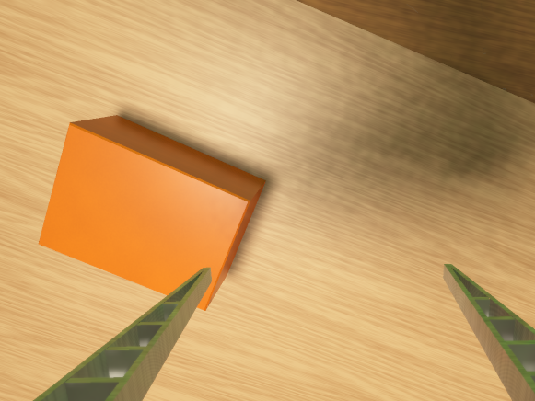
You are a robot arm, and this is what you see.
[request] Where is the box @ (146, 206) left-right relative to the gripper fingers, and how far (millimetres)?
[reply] Roughly 85 mm left for the box @ (146, 206).
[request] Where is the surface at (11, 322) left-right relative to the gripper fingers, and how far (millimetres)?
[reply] Roughly 200 mm left for the surface at (11, 322).
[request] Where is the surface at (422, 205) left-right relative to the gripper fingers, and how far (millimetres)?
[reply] Roughly 53 mm right for the surface at (422, 205).
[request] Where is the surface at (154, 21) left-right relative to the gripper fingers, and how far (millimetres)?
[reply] Roughly 88 mm left for the surface at (154, 21).
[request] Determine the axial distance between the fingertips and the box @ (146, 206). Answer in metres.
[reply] Something like 0.052 m.
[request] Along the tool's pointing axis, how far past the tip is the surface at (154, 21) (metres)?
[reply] Around 0.095 m forward.
